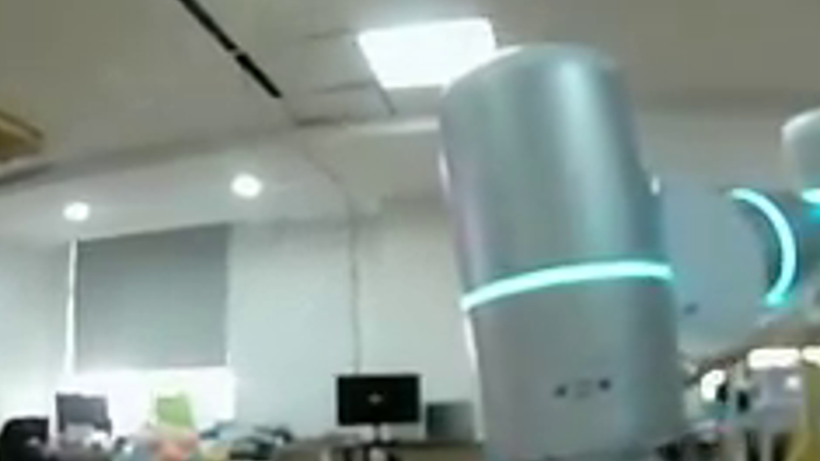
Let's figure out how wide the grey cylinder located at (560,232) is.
3.7 in or so.
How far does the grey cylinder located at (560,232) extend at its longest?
It's about 7.4 in long.
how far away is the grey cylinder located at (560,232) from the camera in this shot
I'd say 12.4 in.
